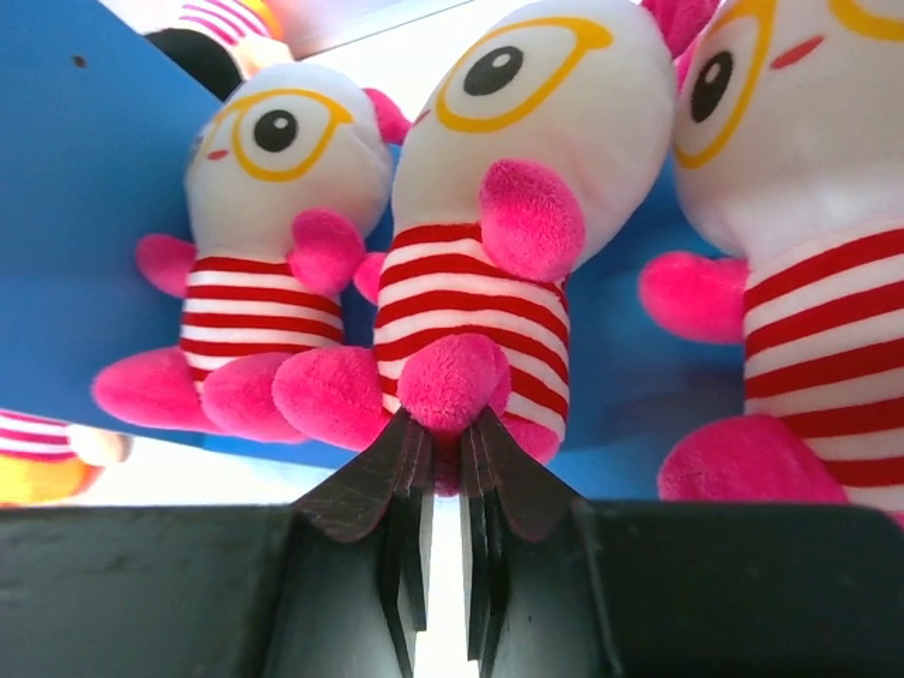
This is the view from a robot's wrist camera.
(1) Seen from the camera, does reaching the striped doll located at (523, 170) from its right put the hand between the plush toy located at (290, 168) and the striped doll?
Solution: no
(2) If the goal is to get the plush toy farther from the photo's vertical midline, should I tap its left or right side?
Solution: right
(3) Does the striped doll fall short of being as close to the camera as the plush toy?
Solution: no
